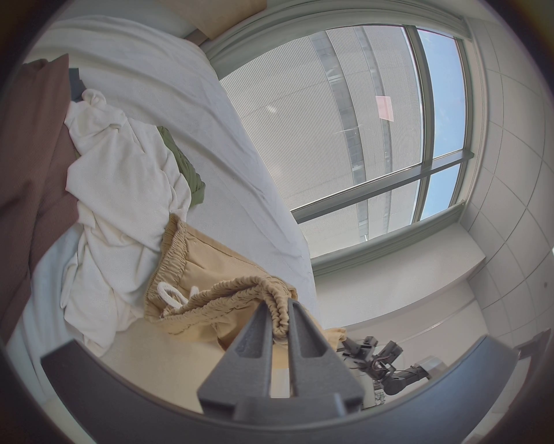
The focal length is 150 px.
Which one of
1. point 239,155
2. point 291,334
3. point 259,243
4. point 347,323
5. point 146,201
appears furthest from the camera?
point 347,323

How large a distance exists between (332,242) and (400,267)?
1079mm

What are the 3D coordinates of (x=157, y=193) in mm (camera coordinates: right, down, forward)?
(-161, -38, 167)

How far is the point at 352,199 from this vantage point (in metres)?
1.35

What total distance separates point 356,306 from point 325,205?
54.81 inches

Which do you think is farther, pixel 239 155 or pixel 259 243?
pixel 239 155

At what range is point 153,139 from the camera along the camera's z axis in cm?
18.9

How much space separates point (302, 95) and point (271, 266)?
45.13 inches

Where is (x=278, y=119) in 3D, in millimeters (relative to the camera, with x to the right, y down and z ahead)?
(15, -766, 982)

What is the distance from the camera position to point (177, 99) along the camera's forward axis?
0.29 metres

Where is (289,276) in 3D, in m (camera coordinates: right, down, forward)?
(0.063, 0.264, 0.702)

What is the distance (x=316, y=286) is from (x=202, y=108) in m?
2.24

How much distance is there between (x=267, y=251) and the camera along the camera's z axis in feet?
1.82

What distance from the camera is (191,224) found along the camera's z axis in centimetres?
26.6

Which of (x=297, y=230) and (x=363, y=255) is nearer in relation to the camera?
(x=297, y=230)

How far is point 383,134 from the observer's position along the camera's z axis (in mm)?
1039

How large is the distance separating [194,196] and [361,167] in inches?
57.71

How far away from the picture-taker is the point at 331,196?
145.3cm

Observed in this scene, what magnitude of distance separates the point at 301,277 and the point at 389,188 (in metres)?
1.24

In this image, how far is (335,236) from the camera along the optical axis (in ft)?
5.62

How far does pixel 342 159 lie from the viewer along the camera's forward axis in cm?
121.2

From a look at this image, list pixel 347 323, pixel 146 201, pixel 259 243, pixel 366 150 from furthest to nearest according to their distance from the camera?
1. pixel 347 323
2. pixel 366 150
3. pixel 259 243
4. pixel 146 201

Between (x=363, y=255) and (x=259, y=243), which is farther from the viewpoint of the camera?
(x=363, y=255)
